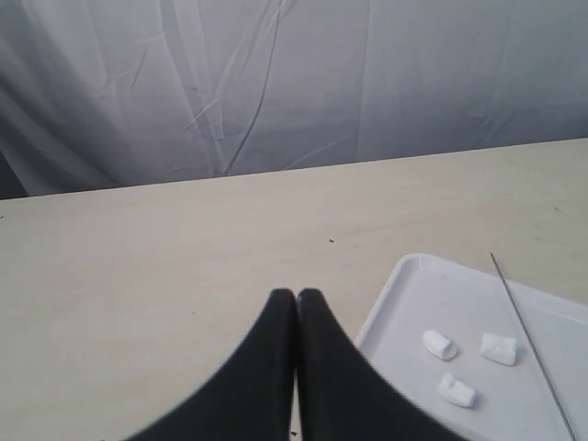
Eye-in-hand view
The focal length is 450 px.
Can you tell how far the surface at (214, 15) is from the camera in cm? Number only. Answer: 65.8
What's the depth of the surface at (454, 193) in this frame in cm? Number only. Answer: 63.5
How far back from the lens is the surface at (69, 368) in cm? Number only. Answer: 38.2
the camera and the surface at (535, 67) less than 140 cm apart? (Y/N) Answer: Y.
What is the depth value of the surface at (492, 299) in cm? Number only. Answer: 45.6
